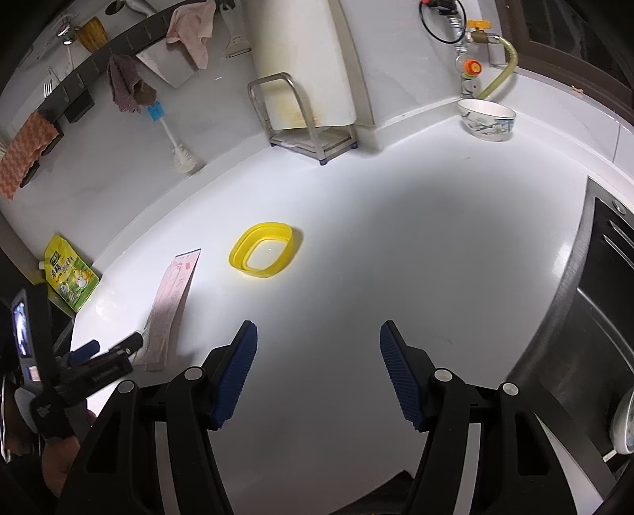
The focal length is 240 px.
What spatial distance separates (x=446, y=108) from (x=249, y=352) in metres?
0.560

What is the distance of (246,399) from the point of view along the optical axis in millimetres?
178

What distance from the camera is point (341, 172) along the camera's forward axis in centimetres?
34.6

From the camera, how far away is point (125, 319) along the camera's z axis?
11.39 inches

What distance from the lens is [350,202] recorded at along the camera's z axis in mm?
295

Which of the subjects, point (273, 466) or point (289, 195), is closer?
point (273, 466)

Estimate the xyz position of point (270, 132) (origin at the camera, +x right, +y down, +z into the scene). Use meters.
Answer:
(-0.109, -0.314, 0.483)

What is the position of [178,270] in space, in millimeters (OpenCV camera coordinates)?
(-204, 0, 315)

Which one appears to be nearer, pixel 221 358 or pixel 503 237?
pixel 221 358

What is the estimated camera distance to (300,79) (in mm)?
272

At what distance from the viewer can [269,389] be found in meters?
0.179

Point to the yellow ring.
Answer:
[264, 255]

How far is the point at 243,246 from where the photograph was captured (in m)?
0.280

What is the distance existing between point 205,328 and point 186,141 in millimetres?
408

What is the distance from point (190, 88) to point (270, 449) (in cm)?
58.0

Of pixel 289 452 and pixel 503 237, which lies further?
pixel 503 237

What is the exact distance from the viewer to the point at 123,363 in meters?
0.143

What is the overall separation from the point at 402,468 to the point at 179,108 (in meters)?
0.619
